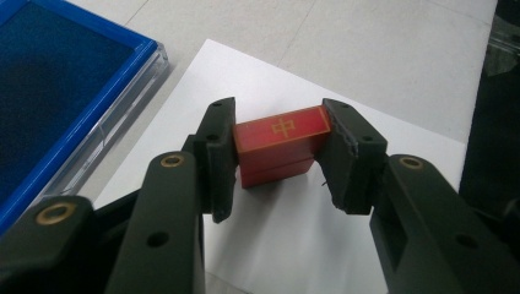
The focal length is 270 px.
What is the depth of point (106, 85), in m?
0.124
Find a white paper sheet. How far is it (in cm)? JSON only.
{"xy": [294, 244], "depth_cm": 11.6}
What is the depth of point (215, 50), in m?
0.152
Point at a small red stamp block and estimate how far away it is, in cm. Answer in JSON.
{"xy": [281, 143], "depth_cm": 8.1}
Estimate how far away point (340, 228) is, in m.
0.119
